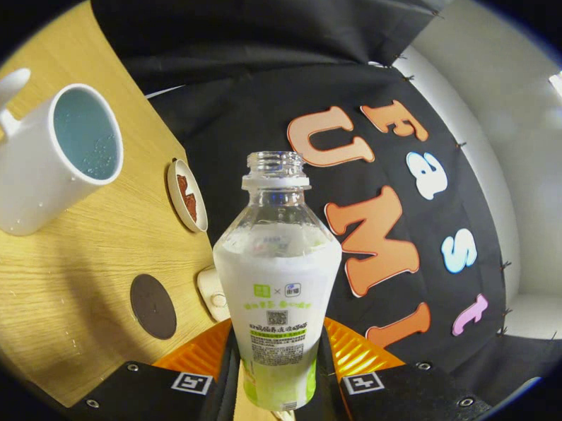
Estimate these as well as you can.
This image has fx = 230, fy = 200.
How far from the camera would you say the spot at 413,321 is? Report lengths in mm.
About 645 millimeters
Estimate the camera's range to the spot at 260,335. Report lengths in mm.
About 90 millimeters
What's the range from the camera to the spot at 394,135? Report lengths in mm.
About 836 millimeters
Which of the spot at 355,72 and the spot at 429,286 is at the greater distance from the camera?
The spot at 355,72
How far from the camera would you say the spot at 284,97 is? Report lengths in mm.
About 801 millimeters
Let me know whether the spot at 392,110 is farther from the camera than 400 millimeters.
Yes
